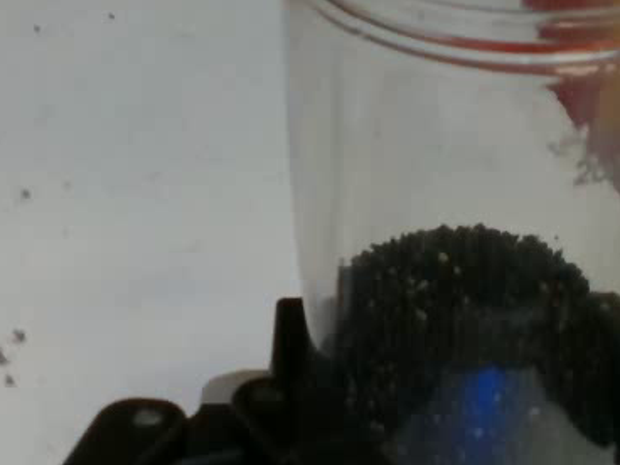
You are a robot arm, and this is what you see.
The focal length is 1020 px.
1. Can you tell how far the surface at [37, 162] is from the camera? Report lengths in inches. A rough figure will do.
17 inches
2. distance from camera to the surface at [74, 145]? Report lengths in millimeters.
445 millimeters
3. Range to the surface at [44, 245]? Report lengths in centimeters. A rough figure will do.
39 centimeters
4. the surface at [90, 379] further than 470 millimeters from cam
no
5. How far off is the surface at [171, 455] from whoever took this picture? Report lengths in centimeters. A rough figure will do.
13 centimeters
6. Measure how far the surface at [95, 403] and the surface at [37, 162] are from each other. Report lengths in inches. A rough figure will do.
6 inches
